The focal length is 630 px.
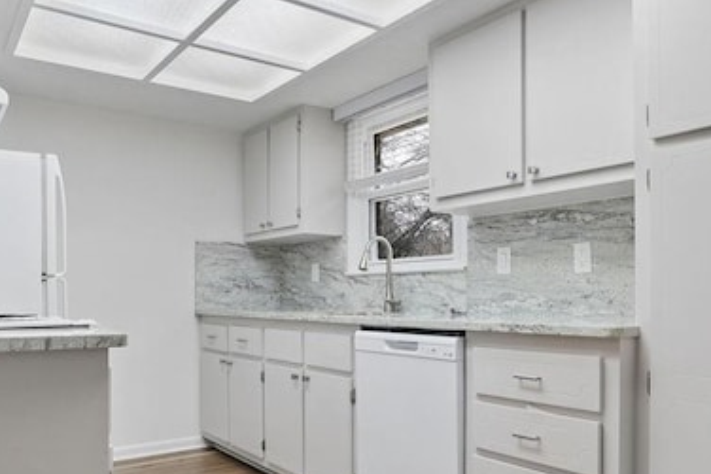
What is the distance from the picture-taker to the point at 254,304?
4.64 meters

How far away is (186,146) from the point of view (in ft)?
14.6

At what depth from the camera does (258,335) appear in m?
3.66

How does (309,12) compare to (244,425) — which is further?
(244,425)

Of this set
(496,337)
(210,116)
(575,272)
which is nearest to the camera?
(496,337)

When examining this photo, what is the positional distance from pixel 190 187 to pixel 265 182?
0.54m

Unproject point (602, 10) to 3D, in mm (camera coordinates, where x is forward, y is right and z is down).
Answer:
(2236, 855, -776)

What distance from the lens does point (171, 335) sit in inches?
169

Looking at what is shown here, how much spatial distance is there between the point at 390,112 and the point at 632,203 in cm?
170

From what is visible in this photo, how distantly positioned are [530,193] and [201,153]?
8.95ft

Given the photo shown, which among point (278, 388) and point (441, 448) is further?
point (278, 388)

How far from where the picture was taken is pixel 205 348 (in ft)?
14.2

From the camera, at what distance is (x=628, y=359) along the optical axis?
1.81m

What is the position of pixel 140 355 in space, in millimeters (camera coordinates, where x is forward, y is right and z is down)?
(4137, -1387, 782)

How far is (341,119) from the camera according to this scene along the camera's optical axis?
4.06m

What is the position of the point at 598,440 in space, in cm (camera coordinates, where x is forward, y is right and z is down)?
(179, 72, 60)

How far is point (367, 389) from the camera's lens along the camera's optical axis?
275cm

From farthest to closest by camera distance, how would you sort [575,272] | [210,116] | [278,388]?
[210,116] > [278,388] > [575,272]

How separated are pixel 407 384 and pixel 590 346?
0.87 metres

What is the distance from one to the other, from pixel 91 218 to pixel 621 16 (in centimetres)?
323

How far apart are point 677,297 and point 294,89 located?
99.8 inches

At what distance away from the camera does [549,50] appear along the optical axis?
240 centimetres

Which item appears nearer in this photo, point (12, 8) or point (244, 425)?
point (12, 8)
